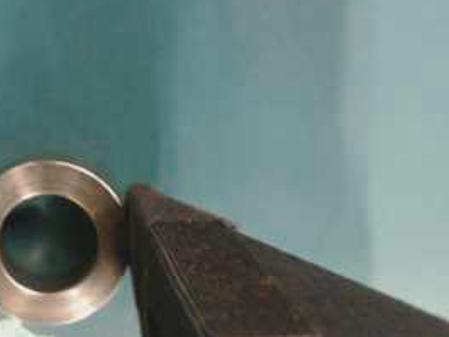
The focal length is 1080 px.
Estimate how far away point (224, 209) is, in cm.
17.0
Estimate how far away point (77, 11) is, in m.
0.164
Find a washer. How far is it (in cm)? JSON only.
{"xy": [49, 241], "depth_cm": 17.4}
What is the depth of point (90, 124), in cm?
16.7
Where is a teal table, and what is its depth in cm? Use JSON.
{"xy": [434, 14], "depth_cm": 16.5}
